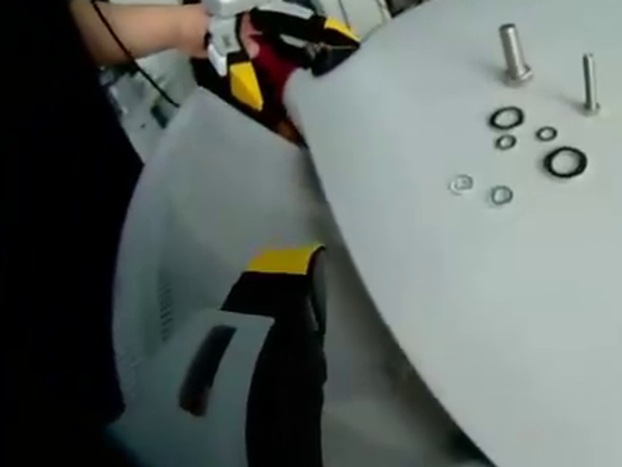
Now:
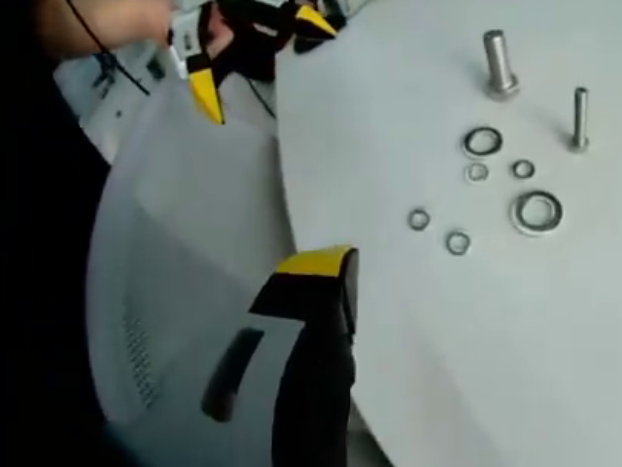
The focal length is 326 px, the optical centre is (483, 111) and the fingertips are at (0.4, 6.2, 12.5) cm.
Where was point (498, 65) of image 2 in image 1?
[513, 54]
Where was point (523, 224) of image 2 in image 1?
[553, 173]
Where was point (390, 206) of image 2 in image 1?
[430, 178]
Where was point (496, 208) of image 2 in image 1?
[528, 165]
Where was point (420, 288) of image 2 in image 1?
[467, 239]
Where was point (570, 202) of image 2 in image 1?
[592, 152]
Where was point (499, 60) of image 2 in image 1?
[514, 50]
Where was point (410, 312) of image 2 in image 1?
[460, 261]
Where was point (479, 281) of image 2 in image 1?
[520, 227]
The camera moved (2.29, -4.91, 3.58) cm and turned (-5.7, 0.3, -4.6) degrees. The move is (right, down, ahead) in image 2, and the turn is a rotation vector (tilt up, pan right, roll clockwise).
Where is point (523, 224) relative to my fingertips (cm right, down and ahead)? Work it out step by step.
Same point in image 1: (553, 173)
Lens distortion: small
With the camera's turn undone = (553, 173) rotated by (5.7, -0.3, 4.6) degrees = (546, 145)
Shift in y = 145 − 224 = -79 px
Pixels from centre = 145 − 111 = 34 px
Depth = (focal length × move down − pixels from centre × move ahead) / shift = (326 × (-4.91) − 34 × 3.58) / (-79) = (-1600.66 − 121.72) / (-79) = -1722.38 / (-79) = 21.8 cm
Right of the camera ≈ 2.7 cm
Down from the camera ≈ 7.9 cm
From the fingertips = (right, down, depth) − fingertips = (2.7, 7.9, 21.8) − (0.4, 6.2, 12.5) = (2.3, 1.7, 9.3) cm
If I closed now, would that point be between the fingertips? no
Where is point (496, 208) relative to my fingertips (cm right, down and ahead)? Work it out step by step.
Same point in image 1: (528, 165)
Lens distortion: small
With the camera's turn undone = (528, 165) rotated by (5.7, -0.3, 4.6) degrees = (523, 135)
Shift in y = 135 − 208 = -73 px
Pixels from centre = 135 − 111 = 24 px
Depth = (focal length × move down − pixels from centre × move ahead) / shift = (326 × (-4.91) − 24 × 3.58) / (-73) = (-1600.66 − 85.92) / (-73) = -1686.58 / (-73) = 23.1 cm
Right of the camera ≈ 0.9 cm
Down from the camera ≈ 7.1 cm
From the fingertips = (right, down, depth) − fingertips = (0.9, 7.1, 23.1) − (0.4, 6.2, 12.5) = (0.5, 0.9, 10.6) cm
If I closed now, would that point be between the fingertips? no
